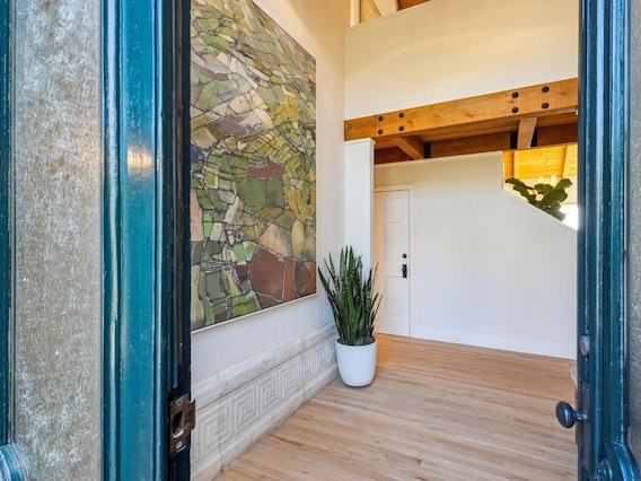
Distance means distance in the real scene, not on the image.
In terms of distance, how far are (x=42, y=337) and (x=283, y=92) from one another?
7.51ft

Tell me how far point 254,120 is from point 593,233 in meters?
2.05

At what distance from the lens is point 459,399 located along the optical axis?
2.70 meters

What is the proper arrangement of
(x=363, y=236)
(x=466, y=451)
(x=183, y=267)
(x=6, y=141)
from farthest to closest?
(x=363, y=236) > (x=466, y=451) > (x=6, y=141) > (x=183, y=267)

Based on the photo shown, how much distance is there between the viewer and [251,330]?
2.21m

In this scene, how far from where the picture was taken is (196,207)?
1.80 meters

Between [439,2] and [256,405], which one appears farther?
[439,2]

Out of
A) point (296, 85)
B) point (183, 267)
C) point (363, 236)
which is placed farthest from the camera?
point (363, 236)

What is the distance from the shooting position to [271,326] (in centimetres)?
239

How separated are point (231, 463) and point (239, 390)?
40 cm

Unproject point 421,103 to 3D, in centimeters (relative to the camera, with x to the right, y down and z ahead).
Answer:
(93, -125, 300)

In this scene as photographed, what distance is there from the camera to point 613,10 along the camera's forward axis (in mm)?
489

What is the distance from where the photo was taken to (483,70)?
2.75 metres

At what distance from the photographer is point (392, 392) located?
2.83 m

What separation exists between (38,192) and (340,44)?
3.39m

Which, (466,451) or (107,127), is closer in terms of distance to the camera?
(107,127)

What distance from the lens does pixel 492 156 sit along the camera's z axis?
12.7 ft

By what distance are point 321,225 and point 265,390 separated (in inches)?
55.1

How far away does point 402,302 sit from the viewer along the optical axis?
4461 millimetres

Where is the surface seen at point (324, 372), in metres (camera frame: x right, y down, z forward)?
(0.04, 1.18, 3.00)

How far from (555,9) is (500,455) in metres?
3.18

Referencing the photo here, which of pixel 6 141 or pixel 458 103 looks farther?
pixel 458 103

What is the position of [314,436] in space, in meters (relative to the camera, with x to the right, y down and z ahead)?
(-0.04, 1.31, 2.23)
